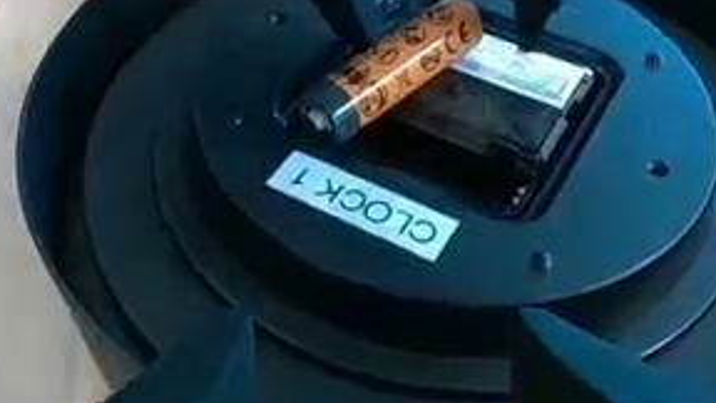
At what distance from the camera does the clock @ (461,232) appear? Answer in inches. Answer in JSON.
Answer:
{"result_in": 6.6}
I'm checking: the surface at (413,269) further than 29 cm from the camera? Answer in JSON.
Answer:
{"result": false}
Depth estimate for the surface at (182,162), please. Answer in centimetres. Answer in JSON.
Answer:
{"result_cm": 18.9}
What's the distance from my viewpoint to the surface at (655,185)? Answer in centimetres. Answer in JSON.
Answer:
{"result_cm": 17.8}
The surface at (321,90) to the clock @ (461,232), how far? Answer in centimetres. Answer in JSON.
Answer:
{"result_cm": 4.5}
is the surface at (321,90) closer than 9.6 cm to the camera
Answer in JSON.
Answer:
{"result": false}
